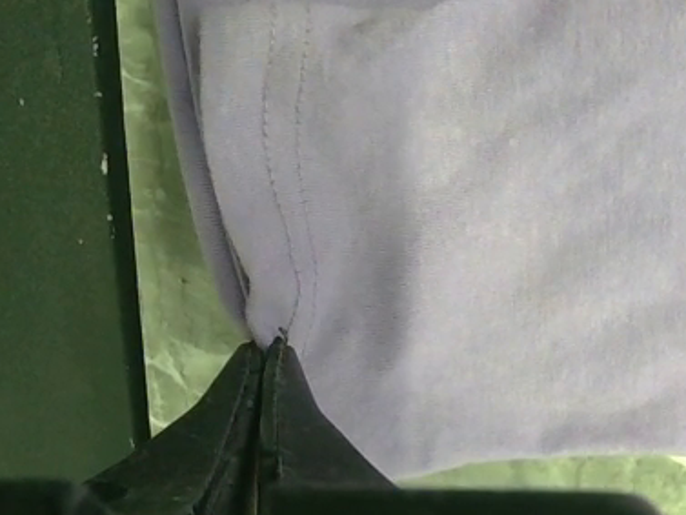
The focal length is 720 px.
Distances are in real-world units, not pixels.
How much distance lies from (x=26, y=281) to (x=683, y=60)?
15.4cm

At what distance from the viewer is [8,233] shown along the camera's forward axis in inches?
6.70

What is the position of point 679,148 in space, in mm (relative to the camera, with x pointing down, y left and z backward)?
(-21, -66, -145)

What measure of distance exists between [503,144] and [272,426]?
81 millimetres

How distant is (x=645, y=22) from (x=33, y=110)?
0.128 metres

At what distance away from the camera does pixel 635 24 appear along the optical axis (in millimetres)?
137

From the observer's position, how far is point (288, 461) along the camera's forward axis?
0.086 metres

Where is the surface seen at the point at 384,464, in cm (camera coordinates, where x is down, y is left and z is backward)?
(5.2, -1.0, -17.8)

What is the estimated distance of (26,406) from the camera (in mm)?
190

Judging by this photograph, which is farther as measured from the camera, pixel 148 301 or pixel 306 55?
pixel 148 301

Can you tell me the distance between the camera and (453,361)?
165mm

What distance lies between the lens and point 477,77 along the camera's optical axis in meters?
0.144

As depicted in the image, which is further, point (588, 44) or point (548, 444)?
point (548, 444)

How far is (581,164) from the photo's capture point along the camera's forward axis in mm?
148

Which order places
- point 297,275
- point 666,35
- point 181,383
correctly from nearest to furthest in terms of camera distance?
point 666,35, point 297,275, point 181,383

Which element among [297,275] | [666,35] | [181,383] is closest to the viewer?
[666,35]

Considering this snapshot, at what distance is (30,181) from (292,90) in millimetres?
68

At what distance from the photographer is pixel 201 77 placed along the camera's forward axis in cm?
14.9

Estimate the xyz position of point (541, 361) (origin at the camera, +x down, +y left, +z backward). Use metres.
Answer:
(0.024, -0.044, -0.164)

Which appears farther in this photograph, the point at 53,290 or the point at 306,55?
the point at 53,290

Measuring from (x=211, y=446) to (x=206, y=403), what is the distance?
0.061ft

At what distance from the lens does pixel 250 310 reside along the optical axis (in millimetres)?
155

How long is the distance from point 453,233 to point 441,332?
0.023m
